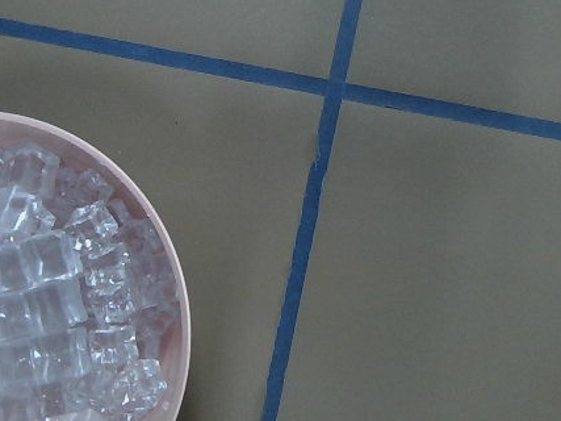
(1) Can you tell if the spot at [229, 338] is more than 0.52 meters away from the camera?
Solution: nope
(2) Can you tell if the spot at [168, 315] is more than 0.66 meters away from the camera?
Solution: nope
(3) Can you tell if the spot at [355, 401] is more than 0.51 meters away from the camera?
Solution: nope
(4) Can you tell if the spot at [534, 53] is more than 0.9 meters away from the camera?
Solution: nope
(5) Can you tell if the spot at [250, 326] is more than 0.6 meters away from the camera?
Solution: nope
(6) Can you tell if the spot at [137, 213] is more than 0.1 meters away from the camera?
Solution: yep
